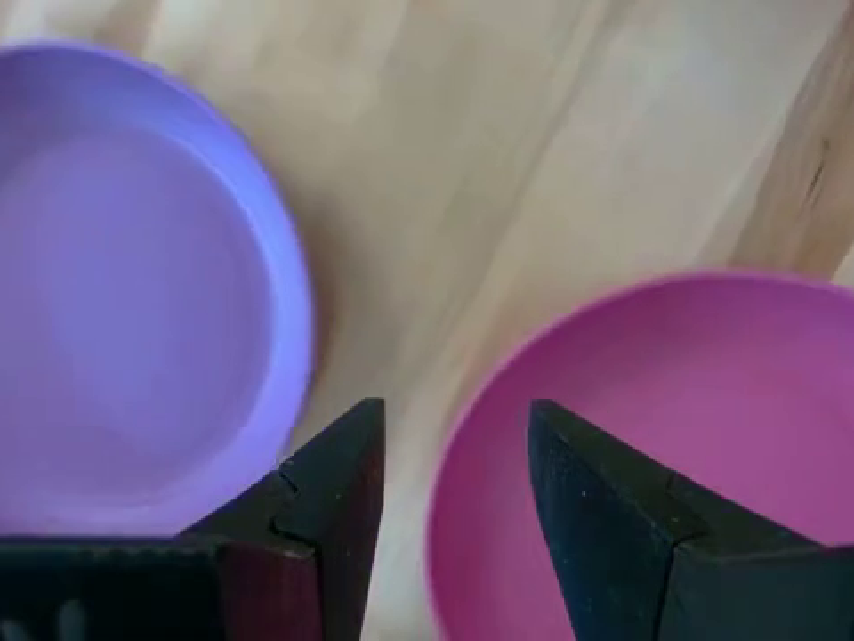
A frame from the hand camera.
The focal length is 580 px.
The remaining forward travel before the fingers are even with the pink plate at column 757, row 376 is 9.1 centimetres.
Projected onto the approach axis, the distance from the fingertips to the purple round plate at column 77, row 301 comes to 13.1 centimetres.
